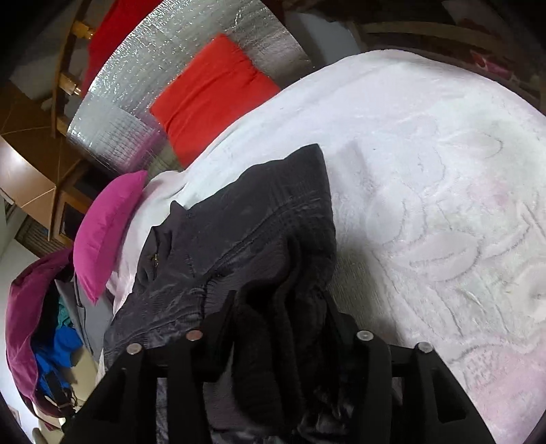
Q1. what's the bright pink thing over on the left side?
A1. a pink cushion or pillow

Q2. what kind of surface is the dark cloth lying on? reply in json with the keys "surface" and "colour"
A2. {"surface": "bed or padded surface with a quilted cover", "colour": "white"}

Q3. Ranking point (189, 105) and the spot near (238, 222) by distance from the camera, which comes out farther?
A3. Point (189, 105).

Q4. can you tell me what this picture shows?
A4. a black gripper is at a crumpled dark piece of clothing or cloth on a white quilted cover, with red and pink cushions and a shiny silver item behind it.

